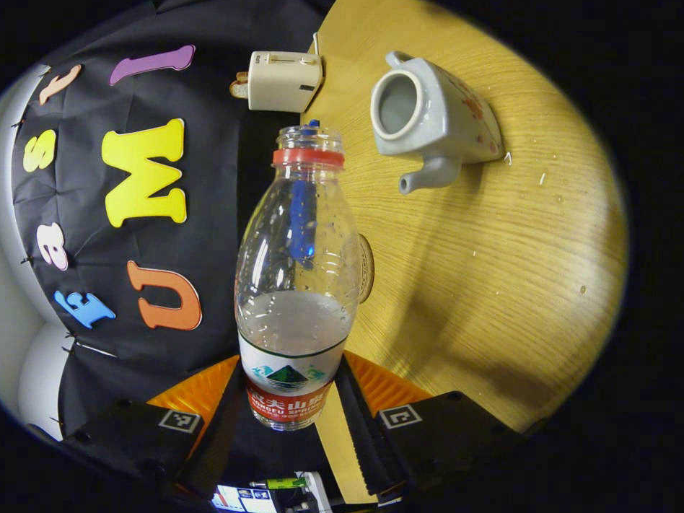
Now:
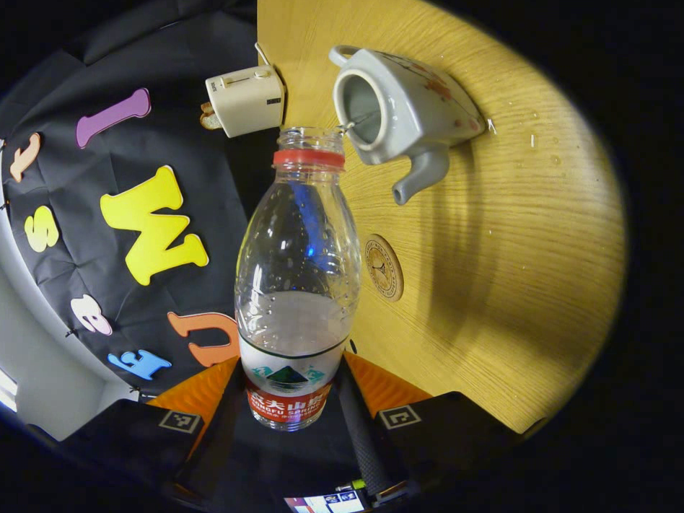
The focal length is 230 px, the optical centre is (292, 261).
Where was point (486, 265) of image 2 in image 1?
[461, 283]
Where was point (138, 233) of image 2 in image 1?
[127, 174]
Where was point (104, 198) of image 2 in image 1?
[109, 134]
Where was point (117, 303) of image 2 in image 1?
[82, 239]
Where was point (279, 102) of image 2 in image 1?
[312, 90]
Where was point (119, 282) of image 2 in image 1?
[91, 218]
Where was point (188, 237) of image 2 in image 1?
[174, 191]
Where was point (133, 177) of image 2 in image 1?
[144, 121]
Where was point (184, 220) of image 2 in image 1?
[176, 173]
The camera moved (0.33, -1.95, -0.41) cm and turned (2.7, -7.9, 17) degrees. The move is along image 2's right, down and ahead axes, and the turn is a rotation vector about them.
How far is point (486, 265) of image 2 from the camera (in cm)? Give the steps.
Match in image 1: (461, 283)
Lens distortion: too large to triangulate
Depth by eye ~ 12.6 cm
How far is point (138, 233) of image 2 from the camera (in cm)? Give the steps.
Match in image 1: (127, 174)
Lens distortion: too large to triangulate
Depth by eye ~ 58.4 cm
